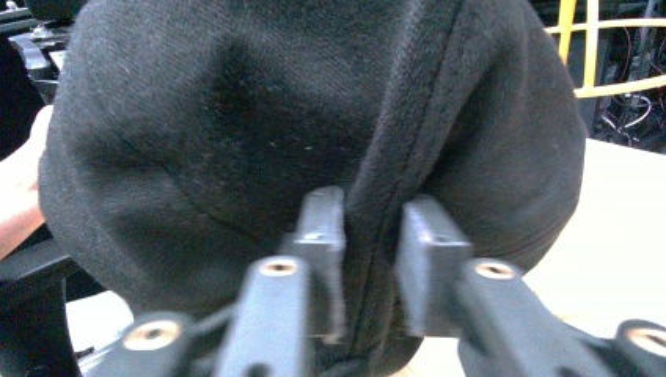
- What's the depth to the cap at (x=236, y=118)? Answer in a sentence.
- From the lens, the cap at (x=236, y=118) is about 10.6 cm away.
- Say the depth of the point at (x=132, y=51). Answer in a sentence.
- Along the camera's viewing axis, the point at (x=132, y=51) is 10.1 cm out.
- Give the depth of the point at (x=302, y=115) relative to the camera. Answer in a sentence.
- Looking through the camera, the point at (x=302, y=115) is about 10.5 cm away.
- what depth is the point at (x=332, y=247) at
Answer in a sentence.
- The distance from the camera to the point at (x=332, y=247) is 7.3 cm.
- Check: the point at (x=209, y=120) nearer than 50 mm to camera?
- no
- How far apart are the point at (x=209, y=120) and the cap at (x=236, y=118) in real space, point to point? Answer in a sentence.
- Between the point at (x=209, y=120) and the cap at (x=236, y=118), the distance is 0.8 cm.
